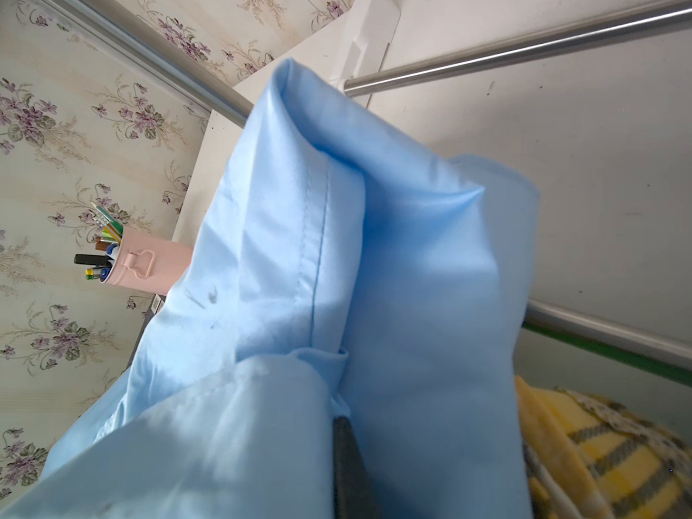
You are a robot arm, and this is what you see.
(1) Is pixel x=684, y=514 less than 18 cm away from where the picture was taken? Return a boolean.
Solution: true
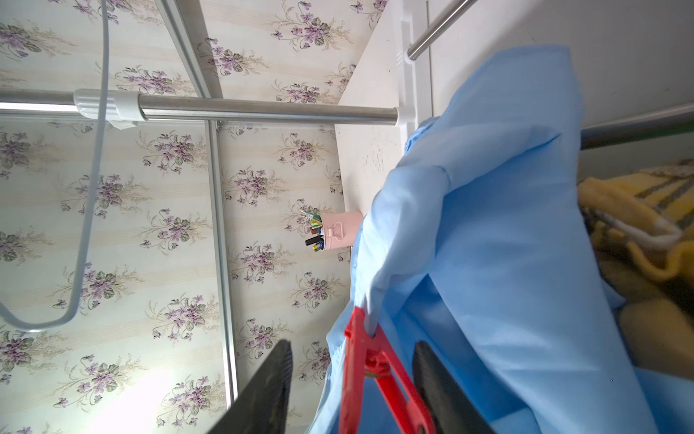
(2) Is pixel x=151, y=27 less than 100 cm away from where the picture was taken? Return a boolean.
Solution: true
